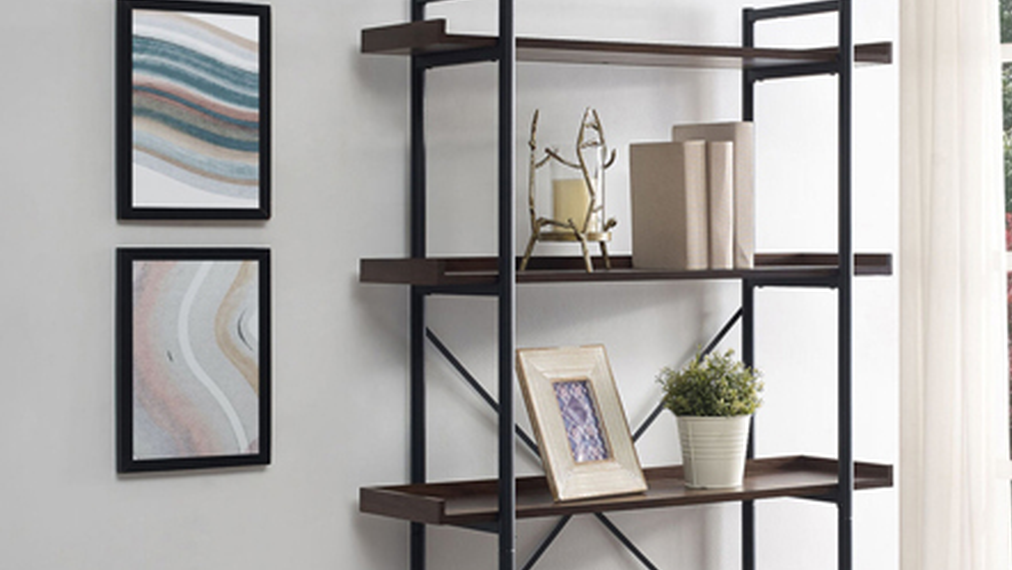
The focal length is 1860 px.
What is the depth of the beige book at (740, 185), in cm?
333.6
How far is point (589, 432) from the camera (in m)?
3.211
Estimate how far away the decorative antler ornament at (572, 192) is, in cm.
325.0
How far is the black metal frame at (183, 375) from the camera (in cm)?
297.3
